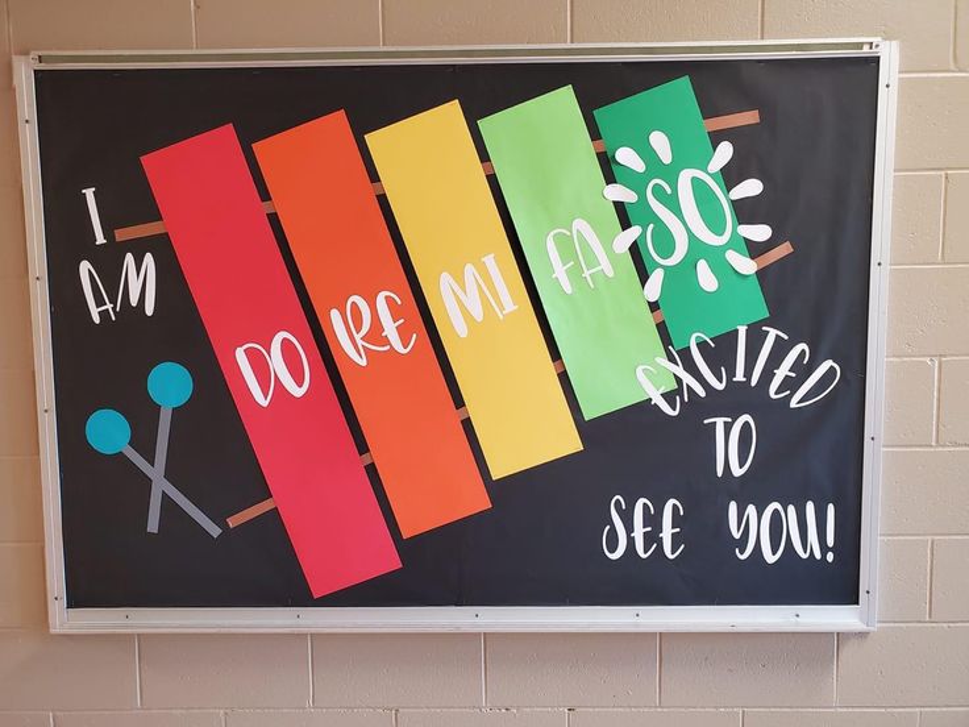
The physical width of the paper xylophone at column 452, row 295 comes out to 113 cm.
The physical width of the red paper bar at column 269, row 358 comes out to 20 cm.
The larger object between the brown wooden frame strip at column 489, row 167 and the white metal frame at column 456, row 618 turns out to be the white metal frame.
In the comparison of the red paper bar at column 269, row 358 and the bulletin board at column 458, row 337, the larger is the bulletin board.
